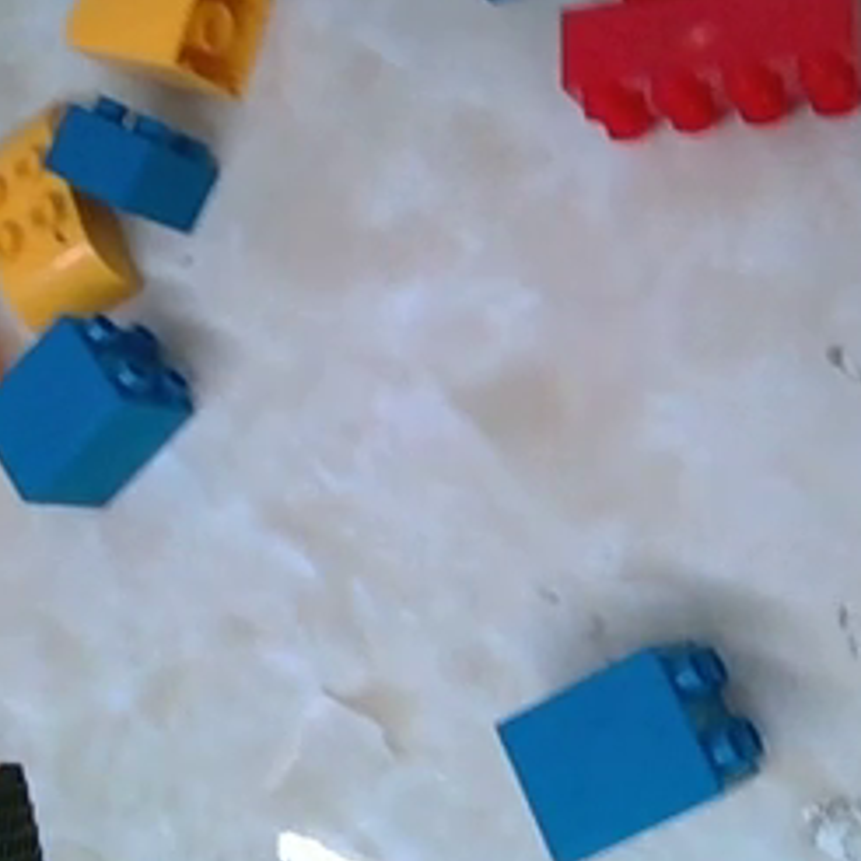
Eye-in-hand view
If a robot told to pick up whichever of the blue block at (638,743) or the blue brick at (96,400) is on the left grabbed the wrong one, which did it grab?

The blue block

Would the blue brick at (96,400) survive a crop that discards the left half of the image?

No

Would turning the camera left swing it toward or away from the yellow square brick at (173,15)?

Toward

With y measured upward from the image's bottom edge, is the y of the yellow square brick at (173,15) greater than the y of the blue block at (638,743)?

Yes

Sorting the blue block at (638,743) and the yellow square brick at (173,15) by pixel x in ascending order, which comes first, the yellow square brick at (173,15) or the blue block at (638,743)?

The yellow square brick

